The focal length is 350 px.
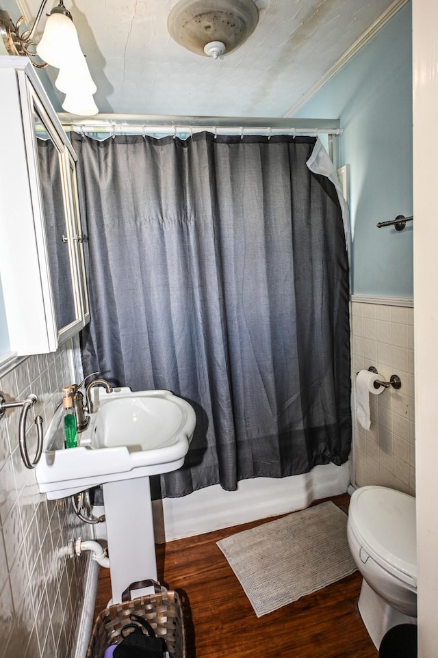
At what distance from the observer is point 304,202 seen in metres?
1.81

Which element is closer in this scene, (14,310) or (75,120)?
(14,310)

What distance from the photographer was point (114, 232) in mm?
1646

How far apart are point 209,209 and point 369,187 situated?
782mm

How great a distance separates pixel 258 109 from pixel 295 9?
2.63 ft

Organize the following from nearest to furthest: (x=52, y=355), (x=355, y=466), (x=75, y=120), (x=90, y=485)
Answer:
(x=90, y=485), (x=52, y=355), (x=75, y=120), (x=355, y=466)

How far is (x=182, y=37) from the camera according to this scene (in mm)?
1338

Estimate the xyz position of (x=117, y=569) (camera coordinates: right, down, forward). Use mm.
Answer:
(-386, 913, 1339)

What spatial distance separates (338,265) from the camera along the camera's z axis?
6.16ft

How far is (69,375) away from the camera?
1544 millimetres

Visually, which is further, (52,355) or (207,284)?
(207,284)

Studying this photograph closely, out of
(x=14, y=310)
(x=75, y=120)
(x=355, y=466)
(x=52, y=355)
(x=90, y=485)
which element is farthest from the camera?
(x=355, y=466)

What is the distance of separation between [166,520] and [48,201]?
1.62 metres

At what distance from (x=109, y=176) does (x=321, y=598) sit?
2.04 metres

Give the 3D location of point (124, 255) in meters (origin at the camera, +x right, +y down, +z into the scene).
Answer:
(-0.45, -0.35, 1.67)

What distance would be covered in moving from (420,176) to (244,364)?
4.39ft

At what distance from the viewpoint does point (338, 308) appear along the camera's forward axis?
1.92 meters

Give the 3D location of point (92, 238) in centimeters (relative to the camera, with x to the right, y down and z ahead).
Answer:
(-58, -42, 162)

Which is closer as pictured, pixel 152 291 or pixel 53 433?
pixel 53 433

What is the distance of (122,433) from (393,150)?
1.67m

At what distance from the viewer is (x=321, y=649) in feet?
4.18

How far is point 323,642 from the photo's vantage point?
1.30 metres

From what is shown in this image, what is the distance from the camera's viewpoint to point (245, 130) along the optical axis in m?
1.75
